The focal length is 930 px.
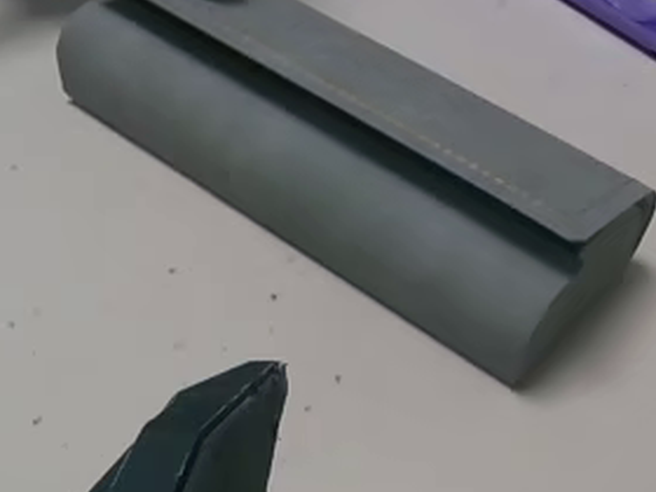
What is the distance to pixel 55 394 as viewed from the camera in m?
0.190

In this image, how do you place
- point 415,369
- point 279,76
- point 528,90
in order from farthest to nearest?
point 528,90, point 279,76, point 415,369

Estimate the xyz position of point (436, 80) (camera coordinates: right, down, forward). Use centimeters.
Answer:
(2.9, -4.3, 24.3)

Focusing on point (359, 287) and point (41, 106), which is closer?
point (359, 287)

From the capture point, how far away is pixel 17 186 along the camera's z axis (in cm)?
23.7

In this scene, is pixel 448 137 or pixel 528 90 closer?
pixel 448 137

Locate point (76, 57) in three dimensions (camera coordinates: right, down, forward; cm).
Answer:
(-6.6, -4.9, 25.7)

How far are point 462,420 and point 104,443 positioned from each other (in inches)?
2.87

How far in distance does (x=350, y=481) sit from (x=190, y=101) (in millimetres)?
110

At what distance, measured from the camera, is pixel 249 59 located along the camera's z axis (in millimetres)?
244

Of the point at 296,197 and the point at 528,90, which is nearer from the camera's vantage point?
the point at 296,197

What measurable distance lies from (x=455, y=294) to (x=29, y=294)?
3.69 inches

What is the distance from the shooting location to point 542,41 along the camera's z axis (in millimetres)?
327

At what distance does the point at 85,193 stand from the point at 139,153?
0.021 metres

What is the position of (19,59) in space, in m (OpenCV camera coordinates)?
(-0.088, -0.053, 0.281)

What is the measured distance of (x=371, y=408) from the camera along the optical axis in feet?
0.639

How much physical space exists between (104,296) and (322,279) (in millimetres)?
50

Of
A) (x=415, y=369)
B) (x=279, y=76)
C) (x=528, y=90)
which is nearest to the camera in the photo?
(x=415, y=369)

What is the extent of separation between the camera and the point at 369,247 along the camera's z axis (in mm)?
216

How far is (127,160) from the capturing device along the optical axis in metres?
0.251

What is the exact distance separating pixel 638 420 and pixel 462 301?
4.8cm

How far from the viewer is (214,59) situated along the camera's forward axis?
0.245 metres

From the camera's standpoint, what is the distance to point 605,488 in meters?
0.184
